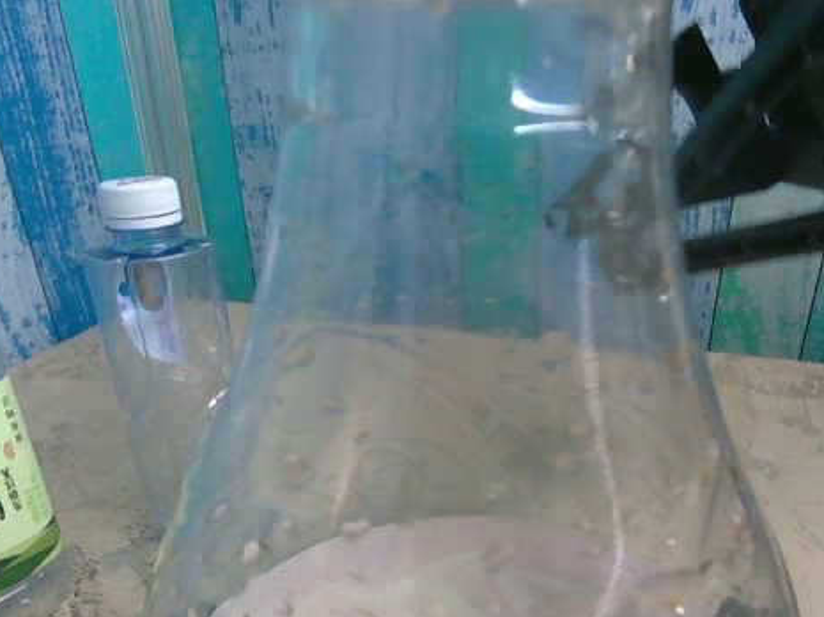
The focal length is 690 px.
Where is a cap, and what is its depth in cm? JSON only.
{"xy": [132, 201], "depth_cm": 29.0}
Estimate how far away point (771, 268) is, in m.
0.61
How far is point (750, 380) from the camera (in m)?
0.54
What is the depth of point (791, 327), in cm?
62.5
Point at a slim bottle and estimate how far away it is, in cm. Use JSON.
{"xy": [156, 281], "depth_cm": 30.3}
